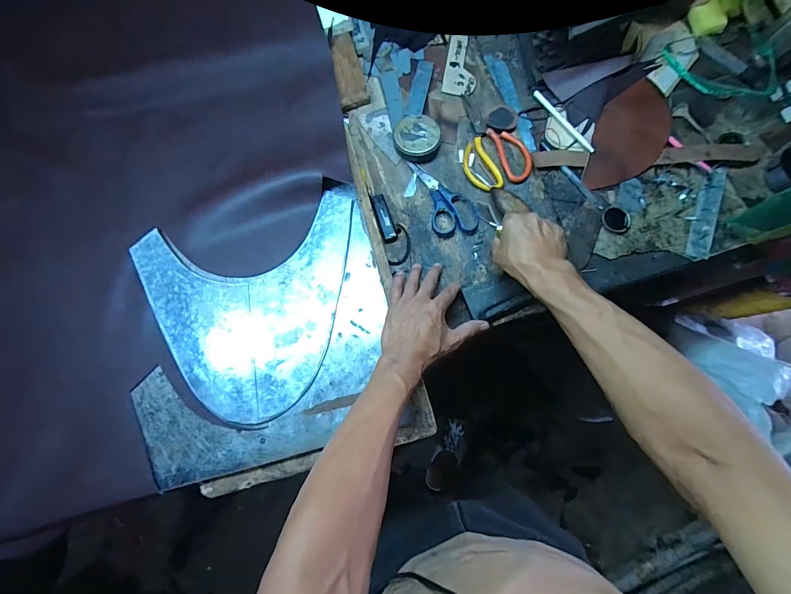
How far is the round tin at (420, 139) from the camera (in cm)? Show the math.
Opposite edges: (393, 136), (441, 136)
Physical size across the line of sight ≈ 7.8 cm
Size in the image = 441 - 393 = 48 px
Focal length ≈ 350 px
Distance from the camera = focal length × physical size / size in the image = 350 × 7.8 / 48 = 56.9 cm
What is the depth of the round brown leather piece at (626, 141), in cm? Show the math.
Opposite edges: (582, 174), (669, 108)
Physical size across the line of sight ≈ 18.1 cm
Size in the image = √((669 - 582)² + (174 - 108)²) = 109 px
Distance from the camera = focal length × physical size / size in the image = 350 × 18.1 / 109 = 58.1 cm
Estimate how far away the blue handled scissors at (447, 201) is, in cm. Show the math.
Opposite edges: (412, 162), (441, 238)
Physical size across the line of sight ≈ 12.8 cm
Size in the image = √((441 - 412)² + (238 - 162)²) = 81 px
Distance from the camera = focal length × physical size / size in the image = 350 × 12.8 / 81 = 55.3 cm
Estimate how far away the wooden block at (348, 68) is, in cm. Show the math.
Opposite edges: (341, 33), (357, 108)
Physical size across the line of sight ≈ 13.4 cm
Size in the image = √((357 - 341)² + (108 - 33)²) = 77 px
Distance from the camera = focal length × physical size / size in the image = 350 × 13.4 / 77 = 60.9 cm
